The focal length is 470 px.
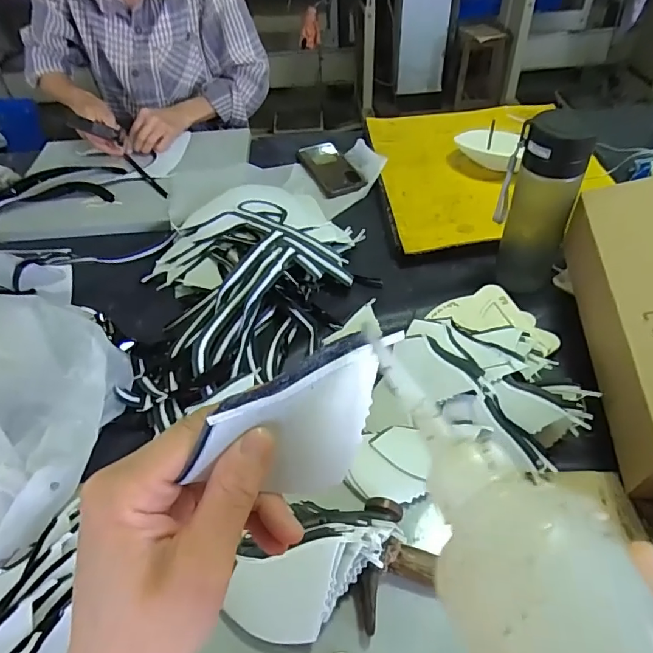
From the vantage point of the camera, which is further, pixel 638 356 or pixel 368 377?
pixel 638 356

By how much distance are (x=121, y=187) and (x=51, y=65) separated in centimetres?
37.0

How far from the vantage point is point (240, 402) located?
0.188 meters

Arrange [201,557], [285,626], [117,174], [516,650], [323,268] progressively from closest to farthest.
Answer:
[516,650] → [201,557] → [285,626] → [323,268] → [117,174]

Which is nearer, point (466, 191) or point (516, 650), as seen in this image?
point (516, 650)

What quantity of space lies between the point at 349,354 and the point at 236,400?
5.3 cm

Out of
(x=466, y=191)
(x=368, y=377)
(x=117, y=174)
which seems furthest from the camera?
(x=117, y=174)

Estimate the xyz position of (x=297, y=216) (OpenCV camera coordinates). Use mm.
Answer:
(-43, -165, 707)

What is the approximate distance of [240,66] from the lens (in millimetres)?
948

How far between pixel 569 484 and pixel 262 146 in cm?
80.6

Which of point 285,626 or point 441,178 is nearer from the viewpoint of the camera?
point 285,626

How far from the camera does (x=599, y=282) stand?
0.482m

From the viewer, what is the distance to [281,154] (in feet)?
3.058

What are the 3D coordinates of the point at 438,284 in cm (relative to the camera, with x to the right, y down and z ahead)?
(15.3, -5.7, 64.8)

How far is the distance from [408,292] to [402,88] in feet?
7.867

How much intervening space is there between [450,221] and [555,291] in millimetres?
178

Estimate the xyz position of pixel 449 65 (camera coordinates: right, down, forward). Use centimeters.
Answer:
(66.0, -139.6, 253.8)

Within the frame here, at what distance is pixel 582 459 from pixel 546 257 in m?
0.253

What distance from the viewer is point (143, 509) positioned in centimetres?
17.6

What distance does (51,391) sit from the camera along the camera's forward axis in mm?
429

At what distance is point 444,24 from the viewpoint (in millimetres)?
2445

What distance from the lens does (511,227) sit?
1.906 feet

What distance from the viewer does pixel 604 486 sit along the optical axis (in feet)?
1.388
